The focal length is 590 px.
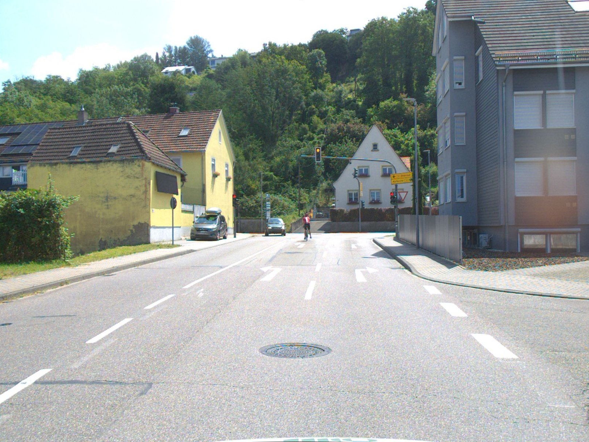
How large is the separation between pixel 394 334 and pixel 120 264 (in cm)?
1305

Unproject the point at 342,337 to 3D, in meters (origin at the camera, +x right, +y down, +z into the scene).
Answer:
(0.63, 1.44, 7.71)

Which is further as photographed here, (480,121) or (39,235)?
(480,121)

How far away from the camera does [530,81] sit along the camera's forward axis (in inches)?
958

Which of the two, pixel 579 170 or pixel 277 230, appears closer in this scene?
pixel 579 170

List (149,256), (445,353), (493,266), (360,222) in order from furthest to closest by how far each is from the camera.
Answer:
(360,222) > (149,256) > (493,266) > (445,353)

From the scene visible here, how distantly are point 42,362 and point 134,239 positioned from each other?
27863 mm

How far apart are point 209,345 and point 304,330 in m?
1.60

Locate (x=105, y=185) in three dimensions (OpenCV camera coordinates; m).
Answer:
(-10.97, -1.96, 34.51)

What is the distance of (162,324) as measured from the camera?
8.82 m

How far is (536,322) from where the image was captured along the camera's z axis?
8828 mm

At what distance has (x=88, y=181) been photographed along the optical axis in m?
34.9

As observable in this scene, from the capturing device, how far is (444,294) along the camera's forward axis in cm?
1223

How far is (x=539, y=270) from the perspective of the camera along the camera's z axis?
53.9 ft

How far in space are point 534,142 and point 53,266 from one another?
18447 millimetres

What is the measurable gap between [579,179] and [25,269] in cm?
2072

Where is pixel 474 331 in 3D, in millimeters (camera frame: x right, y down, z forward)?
(2486, 1455, 8197)

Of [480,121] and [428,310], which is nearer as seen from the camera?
[428,310]

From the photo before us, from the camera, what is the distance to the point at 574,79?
24.1 meters

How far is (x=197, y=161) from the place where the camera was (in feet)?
146

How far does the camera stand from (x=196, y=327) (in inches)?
333

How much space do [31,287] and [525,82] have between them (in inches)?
792

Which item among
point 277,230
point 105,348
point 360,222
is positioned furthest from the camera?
point 360,222
